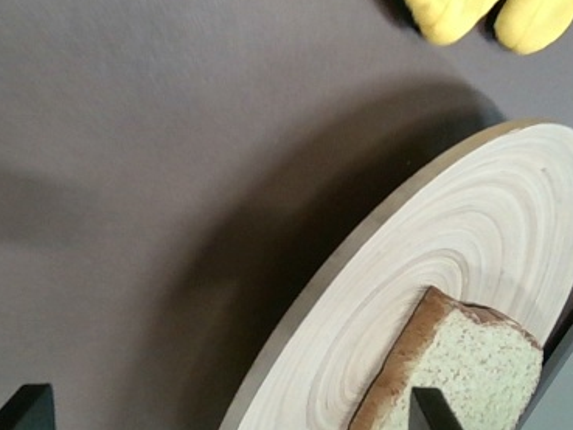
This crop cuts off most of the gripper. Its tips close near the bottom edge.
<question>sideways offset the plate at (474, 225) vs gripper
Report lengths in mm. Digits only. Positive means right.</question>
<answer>120</answer>
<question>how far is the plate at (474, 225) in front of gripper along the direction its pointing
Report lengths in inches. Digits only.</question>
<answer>6.4</answer>
